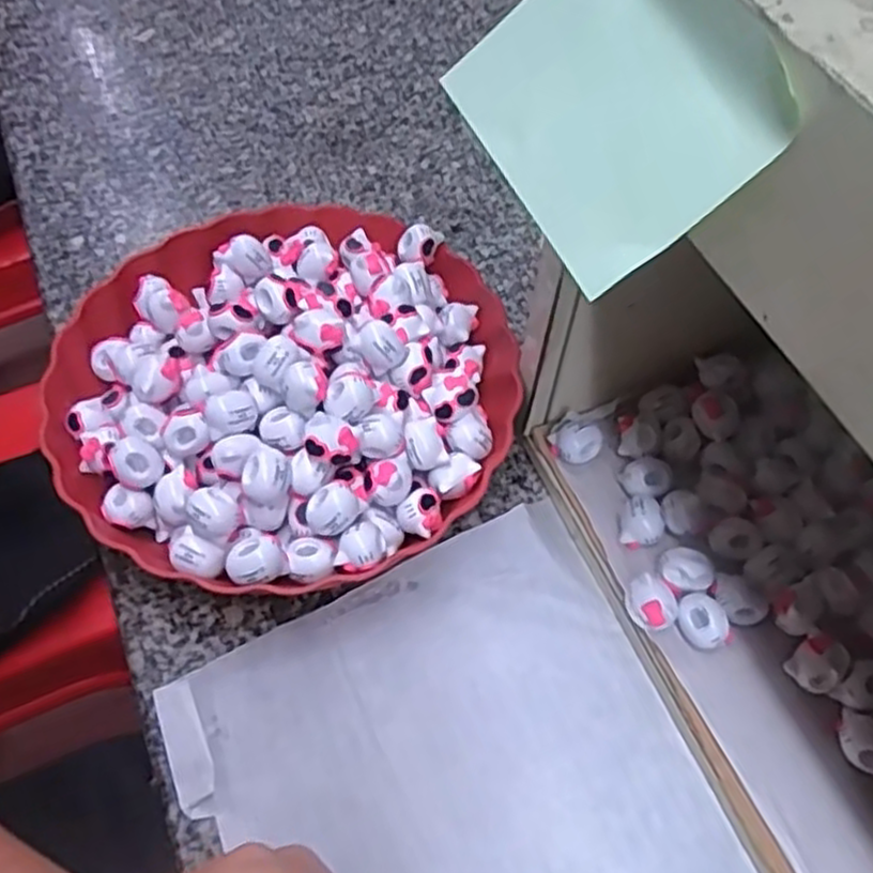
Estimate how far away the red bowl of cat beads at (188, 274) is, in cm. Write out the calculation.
Opposite edges: (43, 400), (522, 400)
Real size: about 25.7 cm
Size in the image = 522 - 43 = 479 px
Focal length: about 790 px
Distance = focal length * real size / size in the image = 790 * 25.7 / 479 = 42.4 cm
